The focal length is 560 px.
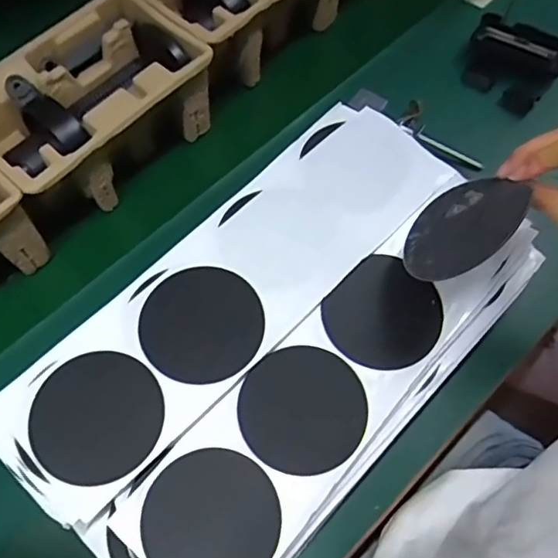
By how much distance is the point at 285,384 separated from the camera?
42.3 centimetres

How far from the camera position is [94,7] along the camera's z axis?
22.67 inches

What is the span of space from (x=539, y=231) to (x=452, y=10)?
15.22 inches

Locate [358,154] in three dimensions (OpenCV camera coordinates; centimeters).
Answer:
(6.9, -10.7, 49.1)

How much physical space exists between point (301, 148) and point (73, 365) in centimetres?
26.4

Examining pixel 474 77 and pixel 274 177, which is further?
pixel 474 77

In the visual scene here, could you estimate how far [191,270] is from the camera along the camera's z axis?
1.480 ft

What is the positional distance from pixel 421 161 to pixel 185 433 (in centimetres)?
30.5

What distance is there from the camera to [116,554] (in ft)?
1.23

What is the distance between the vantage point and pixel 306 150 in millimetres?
501

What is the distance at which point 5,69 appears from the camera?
54.2 centimetres

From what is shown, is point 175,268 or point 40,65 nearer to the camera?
point 175,268

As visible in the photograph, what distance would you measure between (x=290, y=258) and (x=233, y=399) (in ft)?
0.39

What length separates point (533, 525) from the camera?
0.30m

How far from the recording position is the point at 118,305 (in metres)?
0.45

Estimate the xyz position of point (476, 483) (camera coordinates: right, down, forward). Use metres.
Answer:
(0.171, 0.177, 0.476)

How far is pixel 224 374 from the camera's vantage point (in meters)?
0.41

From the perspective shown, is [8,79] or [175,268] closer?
[175,268]

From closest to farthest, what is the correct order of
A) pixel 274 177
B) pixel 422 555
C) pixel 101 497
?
1. pixel 101 497
2. pixel 422 555
3. pixel 274 177

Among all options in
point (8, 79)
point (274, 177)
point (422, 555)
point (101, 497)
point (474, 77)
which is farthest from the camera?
point (474, 77)

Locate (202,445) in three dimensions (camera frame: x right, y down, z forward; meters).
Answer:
(-0.055, 0.121, 0.404)

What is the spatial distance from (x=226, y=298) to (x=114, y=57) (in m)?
0.30

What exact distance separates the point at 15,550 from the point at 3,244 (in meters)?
0.26
